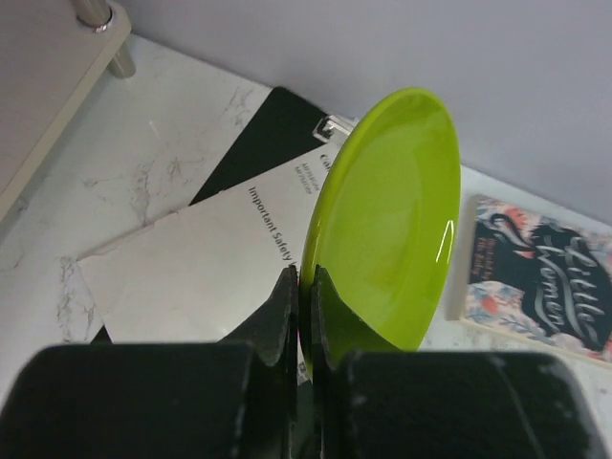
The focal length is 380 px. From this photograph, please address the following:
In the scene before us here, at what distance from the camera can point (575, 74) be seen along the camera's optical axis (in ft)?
0.836

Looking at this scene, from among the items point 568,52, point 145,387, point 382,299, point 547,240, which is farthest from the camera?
point 547,240

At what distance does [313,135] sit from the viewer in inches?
14.87

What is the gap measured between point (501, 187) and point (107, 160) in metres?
0.395

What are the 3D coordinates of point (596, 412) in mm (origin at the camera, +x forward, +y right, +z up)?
(355, 272, -174)

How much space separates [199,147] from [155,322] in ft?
0.542

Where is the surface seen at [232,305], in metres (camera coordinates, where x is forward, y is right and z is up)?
(0.323, -0.068, -0.064)

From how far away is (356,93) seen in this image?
35.8cm

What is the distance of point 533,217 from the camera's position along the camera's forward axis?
0.371 m

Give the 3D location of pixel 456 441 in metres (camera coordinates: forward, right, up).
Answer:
(0.029, 0.011, -0.016)

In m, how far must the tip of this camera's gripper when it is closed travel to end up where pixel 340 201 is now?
0.036

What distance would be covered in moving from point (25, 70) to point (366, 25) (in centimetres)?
26.5

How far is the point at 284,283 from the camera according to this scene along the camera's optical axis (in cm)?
12.5

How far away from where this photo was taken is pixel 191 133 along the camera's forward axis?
0.362m

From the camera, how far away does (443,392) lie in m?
0.032

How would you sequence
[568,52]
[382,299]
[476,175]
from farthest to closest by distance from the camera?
1. [476,175]
2. [568,52]
3. [382,299]

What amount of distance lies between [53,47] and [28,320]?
0.222m

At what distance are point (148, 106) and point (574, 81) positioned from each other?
35.7 centimetres

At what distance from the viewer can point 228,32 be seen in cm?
34.1

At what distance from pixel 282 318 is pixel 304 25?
0.914ft

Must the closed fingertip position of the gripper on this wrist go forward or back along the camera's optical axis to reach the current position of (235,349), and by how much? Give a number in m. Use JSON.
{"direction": "back", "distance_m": 0.114}

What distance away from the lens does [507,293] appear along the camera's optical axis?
34.2 centimetres

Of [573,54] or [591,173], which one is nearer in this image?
[573,54]

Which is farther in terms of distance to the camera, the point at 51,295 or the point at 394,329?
the point at 51,295

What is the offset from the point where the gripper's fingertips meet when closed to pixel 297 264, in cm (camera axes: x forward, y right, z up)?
(19.0, -1.1, -1.2)

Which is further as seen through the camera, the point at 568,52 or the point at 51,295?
the point at 51,295

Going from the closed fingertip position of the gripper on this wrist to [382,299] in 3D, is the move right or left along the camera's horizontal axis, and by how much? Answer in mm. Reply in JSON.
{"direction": "right", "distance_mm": 41}
